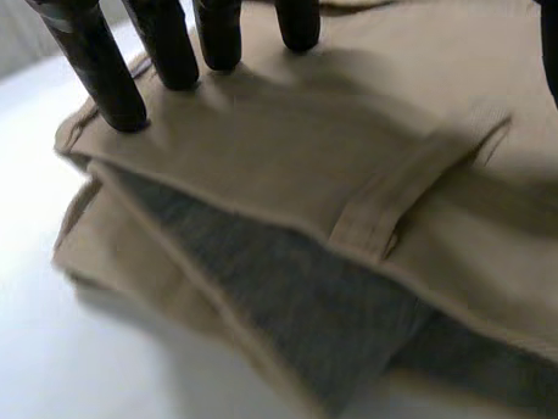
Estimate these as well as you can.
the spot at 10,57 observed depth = 562 millimetres.
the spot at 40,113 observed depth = 452 millimetres.
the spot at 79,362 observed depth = 224 millimetres.
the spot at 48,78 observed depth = 520 millimetres.
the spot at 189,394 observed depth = 197 millimetres.
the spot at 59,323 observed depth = 246 millimetres.
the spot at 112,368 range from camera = 217 millimetres.
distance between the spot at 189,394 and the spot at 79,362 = 62 millimetres.
